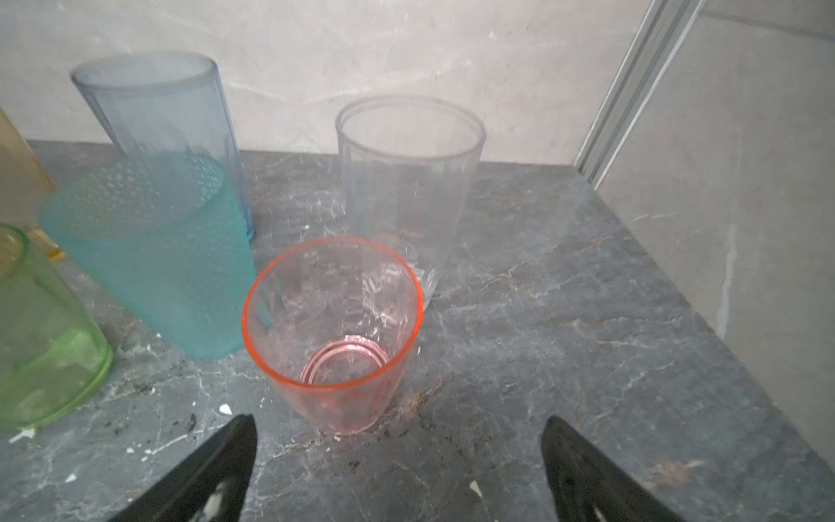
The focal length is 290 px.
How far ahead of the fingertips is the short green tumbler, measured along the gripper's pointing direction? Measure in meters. 0.063 m
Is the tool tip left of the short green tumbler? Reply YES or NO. NO
